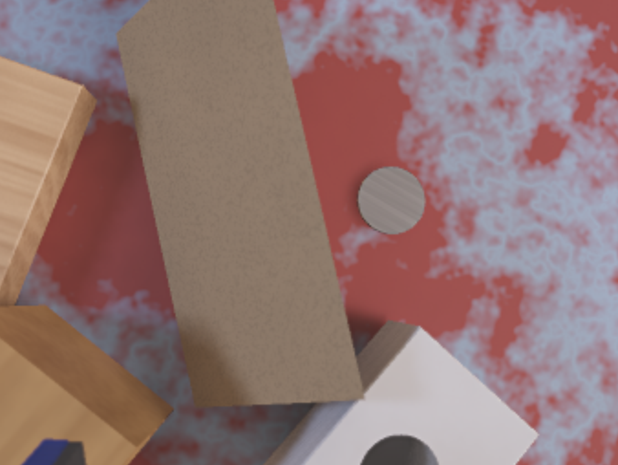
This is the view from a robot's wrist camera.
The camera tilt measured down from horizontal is 84 deg.
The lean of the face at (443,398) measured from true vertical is 90 deg.
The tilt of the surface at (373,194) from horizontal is 0 deg.
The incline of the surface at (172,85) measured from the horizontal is 51 deg.
